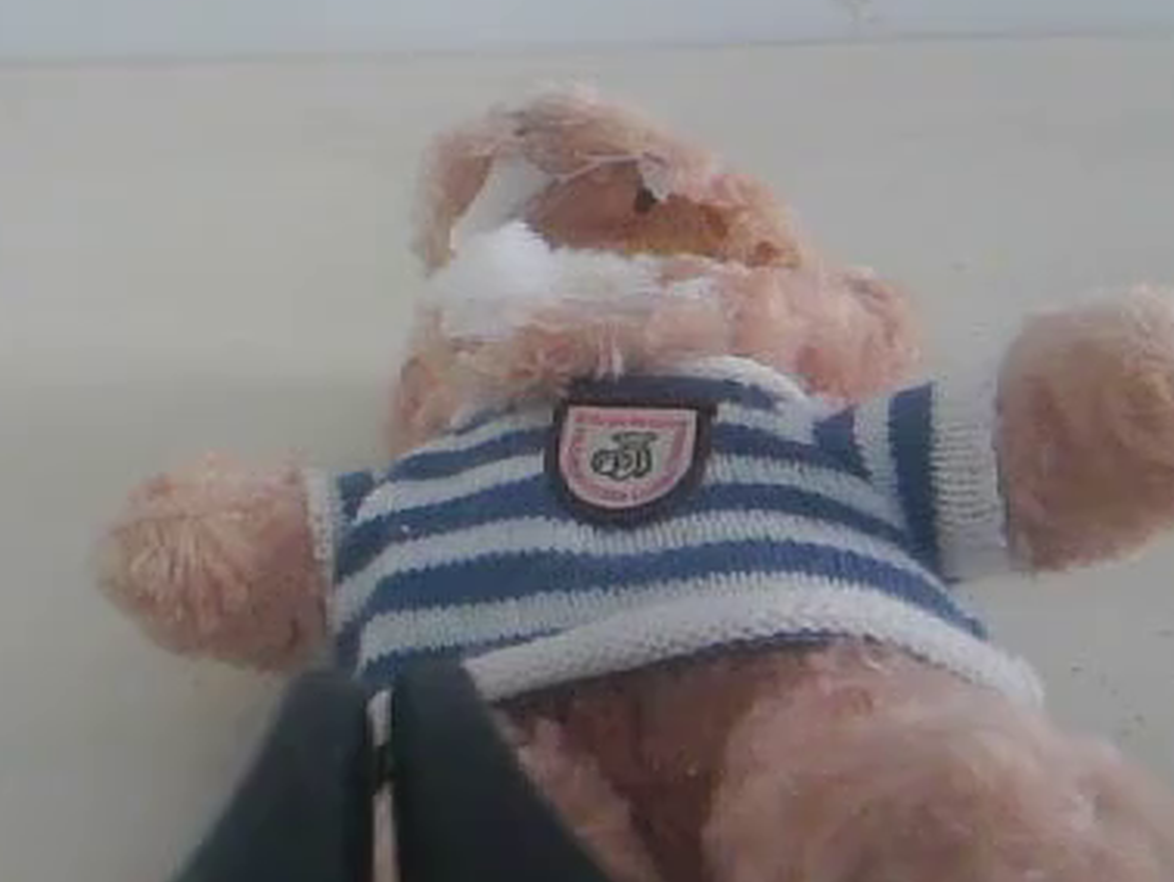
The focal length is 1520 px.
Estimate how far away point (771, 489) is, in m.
0.278
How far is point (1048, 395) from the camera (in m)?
0.271
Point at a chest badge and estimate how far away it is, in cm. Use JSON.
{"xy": [628, 461], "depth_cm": 29.0}
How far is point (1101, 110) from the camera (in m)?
0.608
